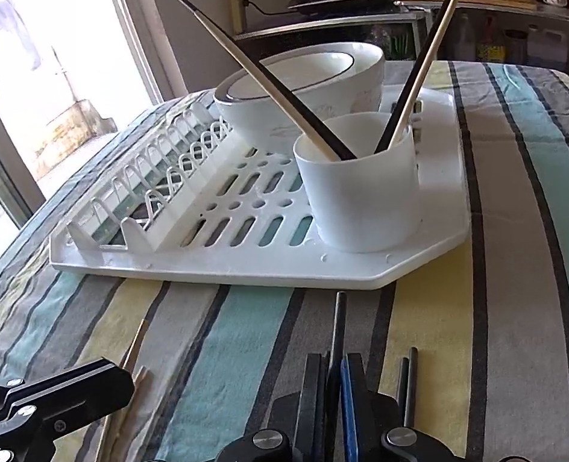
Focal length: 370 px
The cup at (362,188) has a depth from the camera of 0.183 meters.
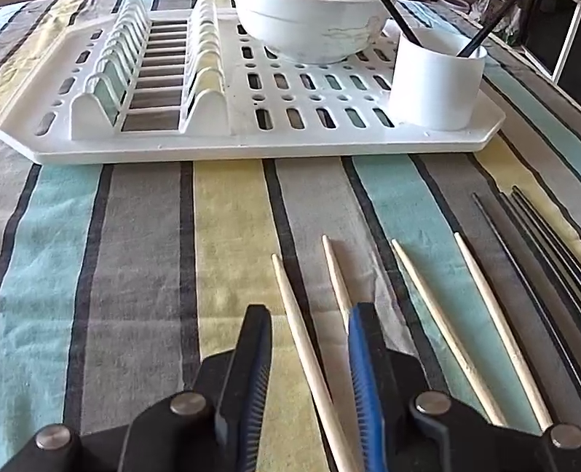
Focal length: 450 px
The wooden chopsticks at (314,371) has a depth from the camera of 0.180 meters.
